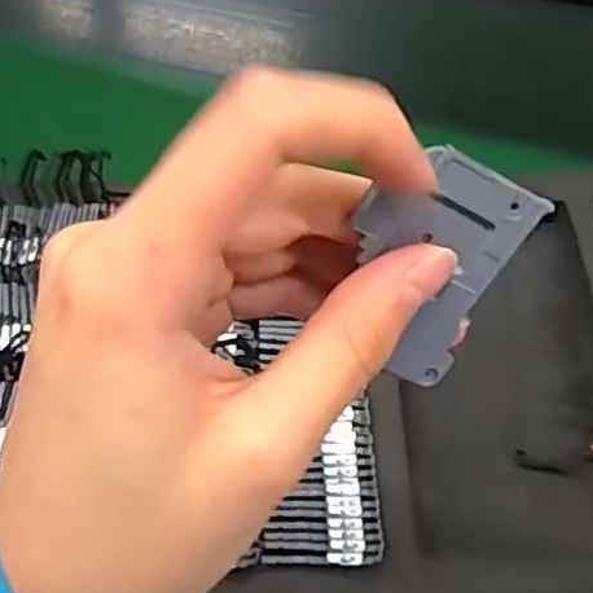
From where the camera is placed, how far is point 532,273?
1.364ft

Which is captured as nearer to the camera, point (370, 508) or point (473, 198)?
point (473, 198)

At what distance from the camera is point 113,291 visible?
12.5cm

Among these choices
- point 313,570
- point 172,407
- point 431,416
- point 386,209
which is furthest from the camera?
point 431,416

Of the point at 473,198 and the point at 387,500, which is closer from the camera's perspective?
the point at 473,198

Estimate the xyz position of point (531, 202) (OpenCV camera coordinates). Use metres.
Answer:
(0.047, -0.019, 0.158)

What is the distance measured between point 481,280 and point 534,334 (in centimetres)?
25.6

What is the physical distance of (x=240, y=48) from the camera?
1.758 ft

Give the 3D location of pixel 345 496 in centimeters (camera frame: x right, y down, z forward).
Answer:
(2.0, 8.2, 32.7)

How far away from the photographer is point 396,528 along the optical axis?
0.33 m

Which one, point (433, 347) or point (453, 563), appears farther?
point (453, 563)

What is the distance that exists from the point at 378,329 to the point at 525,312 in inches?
11.03

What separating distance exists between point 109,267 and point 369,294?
51mm

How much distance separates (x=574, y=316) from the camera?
406 millimetres

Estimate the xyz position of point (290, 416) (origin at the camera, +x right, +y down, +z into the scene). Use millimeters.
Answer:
(-1, 21, 141)

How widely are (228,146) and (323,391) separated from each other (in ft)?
0.17

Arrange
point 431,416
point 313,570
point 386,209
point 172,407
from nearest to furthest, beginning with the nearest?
point 172,407, point 386,209, point 313,570, point 431,416

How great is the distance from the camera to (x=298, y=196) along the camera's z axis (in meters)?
0.15

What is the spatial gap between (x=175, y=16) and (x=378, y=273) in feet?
1.59

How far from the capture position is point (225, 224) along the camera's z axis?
0.13m

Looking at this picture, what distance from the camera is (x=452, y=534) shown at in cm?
34.5

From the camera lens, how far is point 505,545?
13.52 inches
